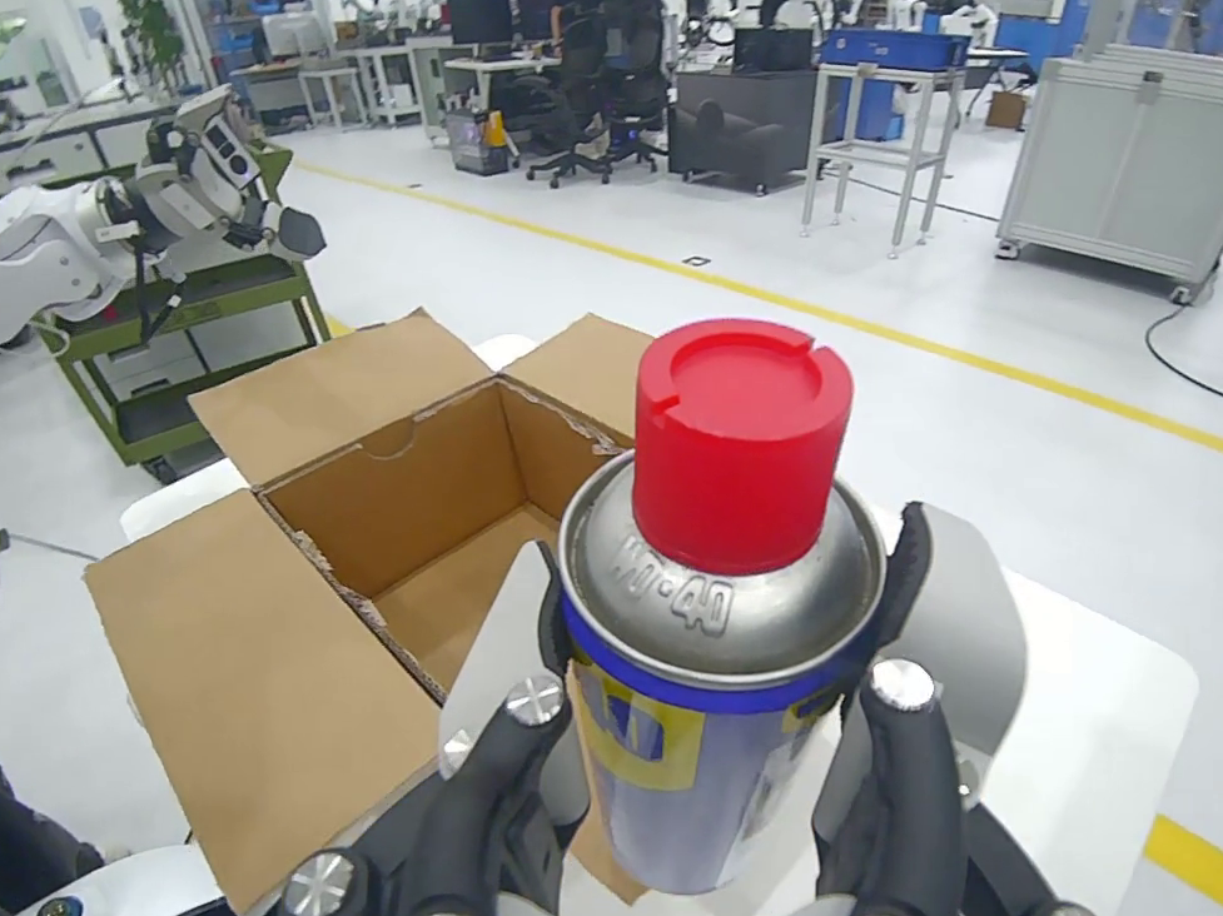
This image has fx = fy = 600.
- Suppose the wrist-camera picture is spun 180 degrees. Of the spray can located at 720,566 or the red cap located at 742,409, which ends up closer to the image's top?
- the spray can
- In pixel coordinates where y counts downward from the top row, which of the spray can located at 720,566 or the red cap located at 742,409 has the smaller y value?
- the red cap
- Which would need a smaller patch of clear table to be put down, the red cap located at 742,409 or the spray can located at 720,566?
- the red cap
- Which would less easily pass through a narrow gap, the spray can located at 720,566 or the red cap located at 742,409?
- the spray can
